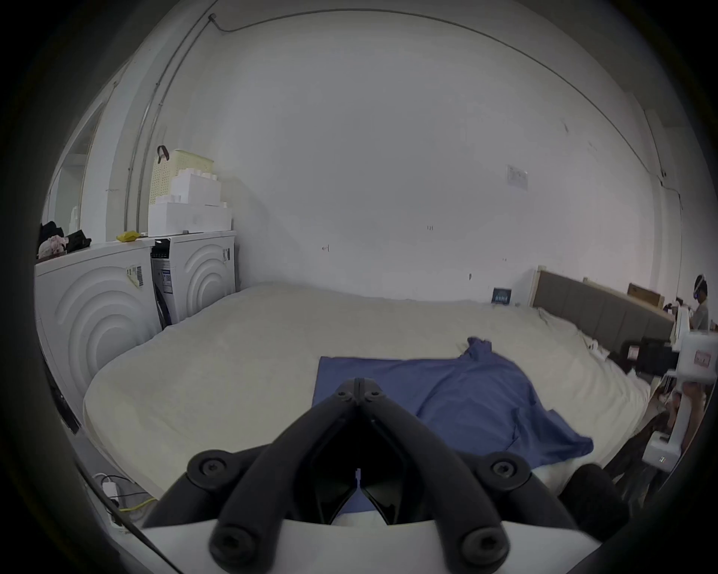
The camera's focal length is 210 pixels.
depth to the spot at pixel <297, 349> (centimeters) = 61.8
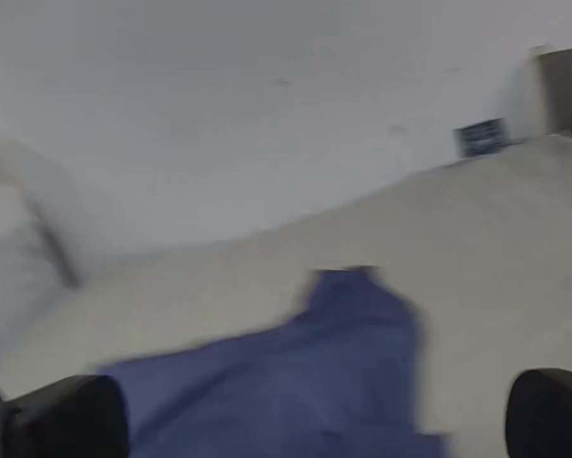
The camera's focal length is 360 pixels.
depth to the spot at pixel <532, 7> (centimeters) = 101.4
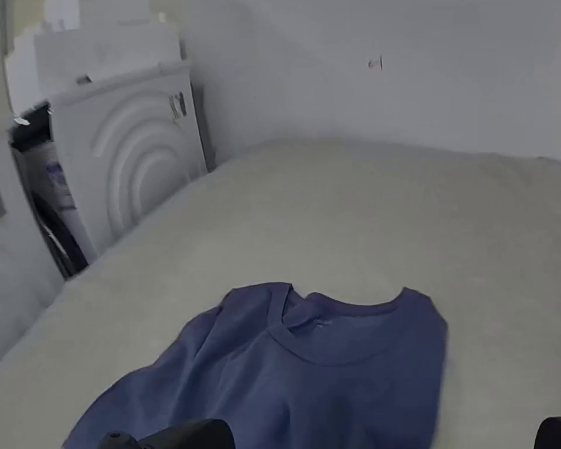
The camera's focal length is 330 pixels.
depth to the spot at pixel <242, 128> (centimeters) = 122.8
